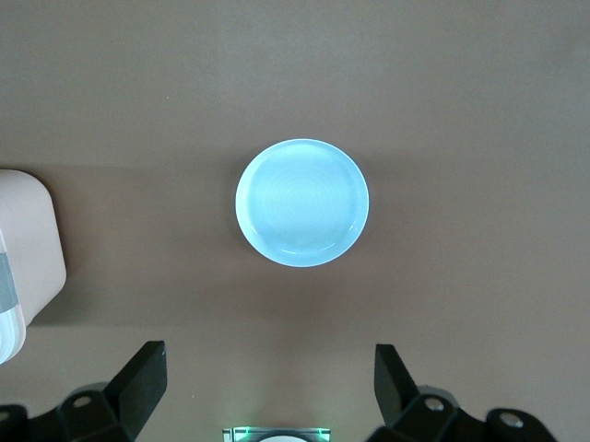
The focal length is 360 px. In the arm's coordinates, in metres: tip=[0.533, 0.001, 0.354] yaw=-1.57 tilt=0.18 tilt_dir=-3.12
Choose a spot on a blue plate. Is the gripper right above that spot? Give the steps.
Blue plate: at (301, 203)
Where the gripper would land: (285, 191)
Error right in the image ~ 0.022 m
Error up in the image ~ -0.018 m
Image right, in the arm's axes = (cos(yaw), sin(yaw)) = (cos(-1.57), sin(-1.57)) = (0.001, -1.000)
Image up, in the arm's axes = (-sin(yaw), cos(yaw)) = (1.000, 0.001)
Move = error right * image right + error up * image up = 0.022 * (0.001, -1.000) + (-0.018) * (1.000, 0.001) = (-0.018, -0.022) m
New position = tip + move = (0.533, 0.001) + (-0.018, -0.022) = (0.515, -0.021) m
Distance to move = sqrt((-0.018)**2 + (-0.022)**2) = 0.028 m
Lined up (within 0.02 m)? 0.028 >= 0.02, so no
